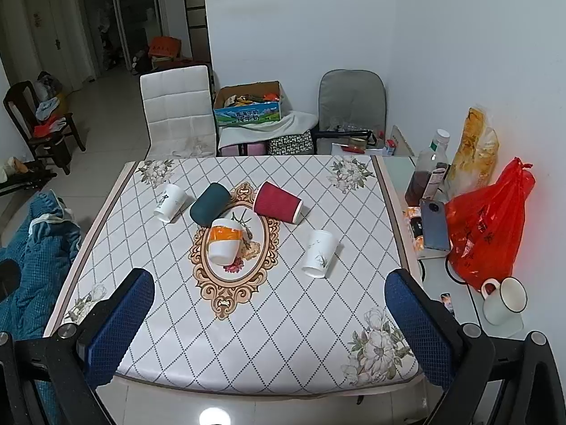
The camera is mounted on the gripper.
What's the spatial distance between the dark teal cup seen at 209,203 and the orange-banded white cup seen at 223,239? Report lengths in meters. ~0.134 m
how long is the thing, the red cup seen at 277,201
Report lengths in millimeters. ~113 mm
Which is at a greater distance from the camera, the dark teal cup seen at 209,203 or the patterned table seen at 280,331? the dark teal cup
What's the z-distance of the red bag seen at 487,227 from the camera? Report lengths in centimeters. ~47.2 cm
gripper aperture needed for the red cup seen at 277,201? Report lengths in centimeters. ~7.3 cm
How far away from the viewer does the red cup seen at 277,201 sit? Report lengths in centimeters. ~67.5 cm
